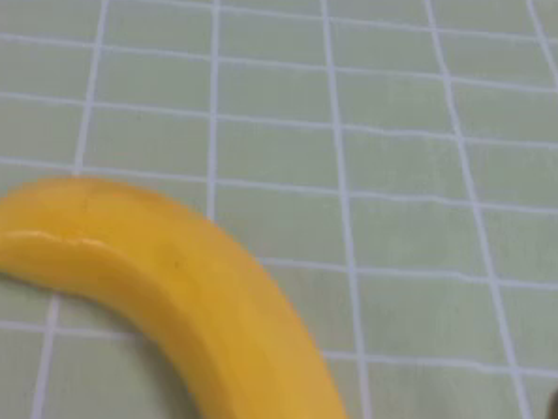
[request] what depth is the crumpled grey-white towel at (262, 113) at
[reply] I can't spot any crumpled grey-white towel.
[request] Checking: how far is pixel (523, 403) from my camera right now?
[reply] 35.6 centimeters from the camera.
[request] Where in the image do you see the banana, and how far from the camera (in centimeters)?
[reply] (201, 337), 31.9 centimeters
